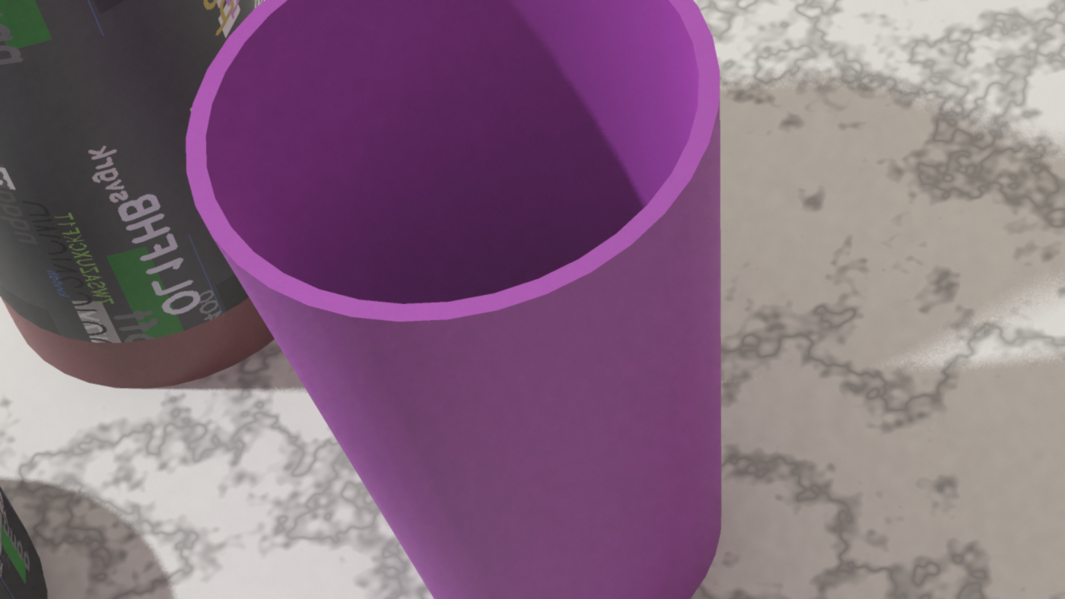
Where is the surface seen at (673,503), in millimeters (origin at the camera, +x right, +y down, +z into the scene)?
(23, 33, 407)

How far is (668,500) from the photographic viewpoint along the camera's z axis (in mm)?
405

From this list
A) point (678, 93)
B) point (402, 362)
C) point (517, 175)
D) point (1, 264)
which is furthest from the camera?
point (1, 264)

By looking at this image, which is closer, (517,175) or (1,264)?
(517,175)

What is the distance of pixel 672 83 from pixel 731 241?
10.6 centimetres

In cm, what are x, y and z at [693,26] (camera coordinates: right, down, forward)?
(2.3, -3.9, 36.6)

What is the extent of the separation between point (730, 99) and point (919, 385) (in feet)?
0.266

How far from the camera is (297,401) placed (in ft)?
1.572

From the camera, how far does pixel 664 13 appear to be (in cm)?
37.4

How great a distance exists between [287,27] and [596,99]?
0.171ft

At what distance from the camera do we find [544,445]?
0.372 meters

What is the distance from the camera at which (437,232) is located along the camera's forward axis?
1.405 feet

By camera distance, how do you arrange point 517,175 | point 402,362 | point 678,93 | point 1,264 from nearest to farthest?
point 402,362, point 678,93, point 517,175, point 1,264

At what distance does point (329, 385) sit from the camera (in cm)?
37.0

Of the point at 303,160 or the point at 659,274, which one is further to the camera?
the point at 303,160

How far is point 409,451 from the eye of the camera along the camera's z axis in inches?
14.83

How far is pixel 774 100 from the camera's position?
506 mm

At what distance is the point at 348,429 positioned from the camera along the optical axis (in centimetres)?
38.2

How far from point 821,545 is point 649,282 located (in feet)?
0.339

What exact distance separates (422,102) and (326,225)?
25mm

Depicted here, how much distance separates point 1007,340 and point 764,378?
0.147 feet

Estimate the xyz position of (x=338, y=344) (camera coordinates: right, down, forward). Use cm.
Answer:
(-2.7, 0.6, 35.3)
